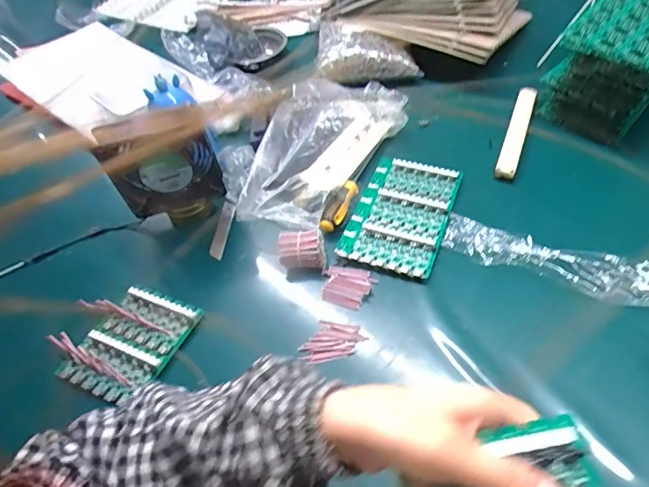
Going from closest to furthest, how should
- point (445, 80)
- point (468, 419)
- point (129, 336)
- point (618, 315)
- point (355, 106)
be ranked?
point (468, 419) < point (618, 315) < point (129, 336) < point (355, 106) < point (445, 80)

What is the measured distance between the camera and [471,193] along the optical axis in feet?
1.931

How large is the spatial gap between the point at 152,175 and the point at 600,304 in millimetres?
538

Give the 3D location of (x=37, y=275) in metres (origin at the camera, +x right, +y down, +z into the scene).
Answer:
(-0.378, 0.042, 0.640)

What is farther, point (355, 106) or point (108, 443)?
point (355, 106)

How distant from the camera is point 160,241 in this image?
0.668 meters

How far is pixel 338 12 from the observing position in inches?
30.11

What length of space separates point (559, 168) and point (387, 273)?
0.964 ft

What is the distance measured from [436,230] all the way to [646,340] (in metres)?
0.257

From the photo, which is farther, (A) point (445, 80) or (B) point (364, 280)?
(A) point (445, 80)

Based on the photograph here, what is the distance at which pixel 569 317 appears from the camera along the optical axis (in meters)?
0.463

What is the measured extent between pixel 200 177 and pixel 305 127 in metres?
0.171

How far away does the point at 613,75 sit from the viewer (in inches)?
21.33

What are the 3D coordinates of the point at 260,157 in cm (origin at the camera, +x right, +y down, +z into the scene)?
(-8.6, -11.8, 63.3)

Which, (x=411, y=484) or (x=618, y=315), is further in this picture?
(x=618, y=315)

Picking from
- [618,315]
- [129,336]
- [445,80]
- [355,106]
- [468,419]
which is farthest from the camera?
[445,80]

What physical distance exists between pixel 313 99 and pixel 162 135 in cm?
24.3

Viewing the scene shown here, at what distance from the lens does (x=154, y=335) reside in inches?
20.57

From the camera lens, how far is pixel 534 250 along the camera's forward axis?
1.684 ft

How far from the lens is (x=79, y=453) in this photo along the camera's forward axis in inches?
11.85

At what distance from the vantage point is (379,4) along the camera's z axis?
731 millimetres

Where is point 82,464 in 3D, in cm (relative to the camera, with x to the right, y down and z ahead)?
(-15.0, 13.9, 29.8)

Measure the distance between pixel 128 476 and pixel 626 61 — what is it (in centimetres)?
66.1
